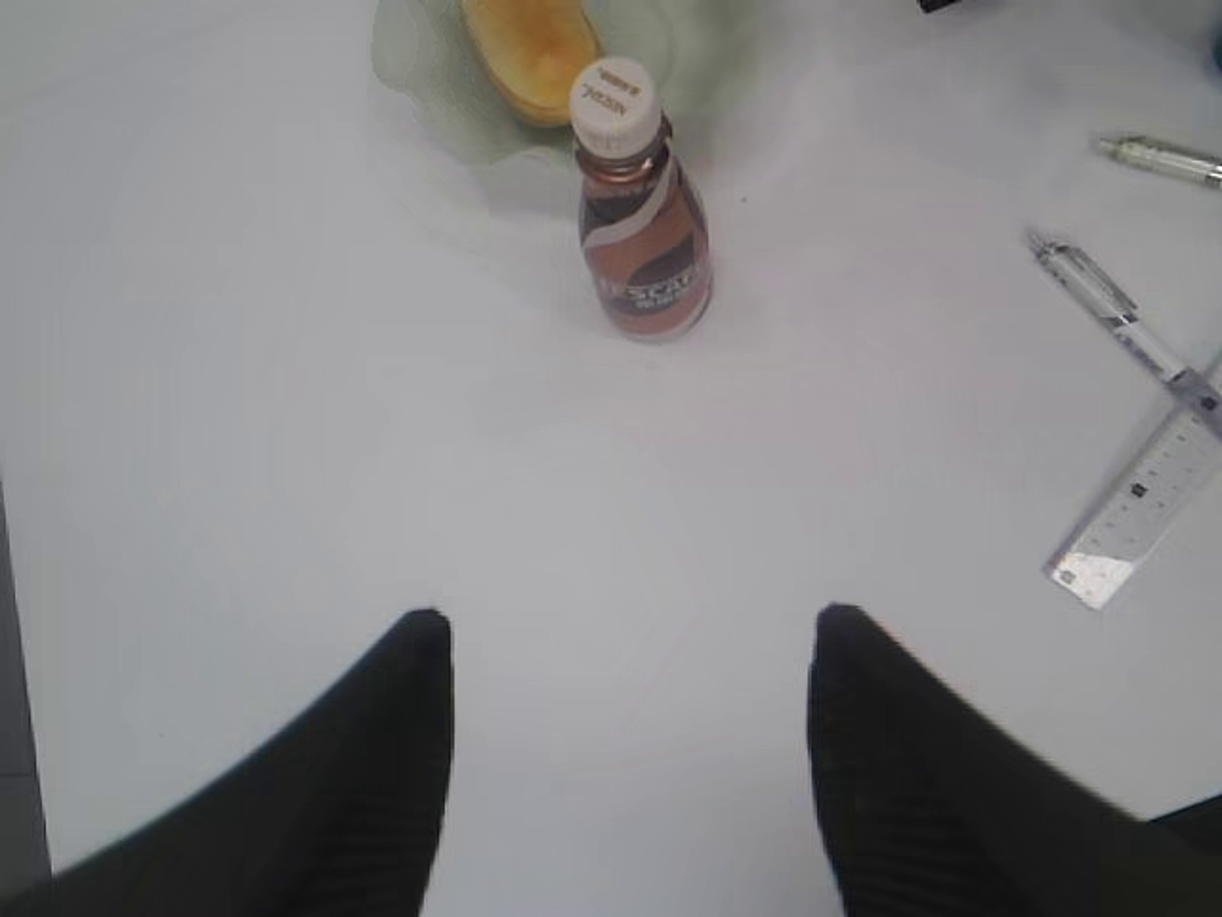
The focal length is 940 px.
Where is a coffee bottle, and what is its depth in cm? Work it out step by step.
Pixel: (642, 214)
Opposite edges: (581, 211), (692, 184)
Span in pixels = sqrt((692 - 581)**2 + (211 - 184)**2) = 114 px
Actual span ~ 4.7 cm
Depth = focal length * actual span / span in pixels = 940 * 4.7 / 114 = 38.8 cm
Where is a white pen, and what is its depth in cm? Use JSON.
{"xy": [1062, 258], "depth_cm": 45.2}
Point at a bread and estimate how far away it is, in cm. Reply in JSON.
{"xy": [531, 42], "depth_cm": 46.6}
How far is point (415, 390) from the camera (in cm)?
49.0
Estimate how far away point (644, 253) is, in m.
0.39
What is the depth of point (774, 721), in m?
0.42
